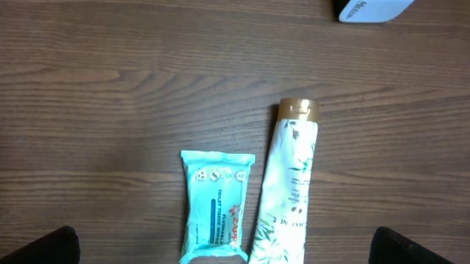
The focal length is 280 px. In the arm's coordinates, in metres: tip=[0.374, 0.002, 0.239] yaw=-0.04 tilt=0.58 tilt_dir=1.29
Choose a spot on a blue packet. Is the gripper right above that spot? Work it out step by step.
Blue packet: pixel (217, 170)
Going straight down, the gripper lands at: (188, 195)
Error right in the image ≈ 0.031 m
Error up in the image ≈ 0.028 m
Image right, in the arm's axes = (cos(yaw), sin(yaw)) = (cos(-0.04), sin(-0.04)) = (0.999, -0.040)
Image up, in the arm's axes = (-sin(yaw), cos(yaw)) = (0.040, 0.999)
Move = error right × image right + error up × image up = 0.031 × (0.999, -0.040) + 0.028 × (0.040, 0.999) = (0.032, 0.027) m
New position = tip + move = (0.374, 0.002) + (0.032, 0.027) = (0.406, 0.029) m
Length of the move = √(0.032² + 0.027²) = 0.042 m
Lined up (within 0.02 m)? 0.042 ≥ 0.02, so no
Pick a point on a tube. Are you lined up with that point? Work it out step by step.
Tube: pixel (276, 258)
Going straight down, the gripper lands at: (188, 195)
Error right in the image ≈ 0.102 m
Error up in the image ≈ -0.073 m
Image right, in the arm's axes = (cos(yaw), sin(yaw)) = (cos(-0.04), sin(-0.04)) = (0.999, -0.040)
Image up, in the arm's axes = (-sin(yaw), cos(yaw)) = (0.040, 0.999)
Move = error right × image right + error up × image up = 0.102 × (0.999, -0.040) + (-0.073) × (0.040, 0.999) = (0.099, -0.077) m
New position = tip + move = (0.374, 0.002) + (0.099, -0.077) = (0.473, -0.075) m
Length of the move = √(0.099² + (-0.077)²) = 0.125 m
Lined up (within 0.02 m)? 0.125 ≥ 0.02, so no
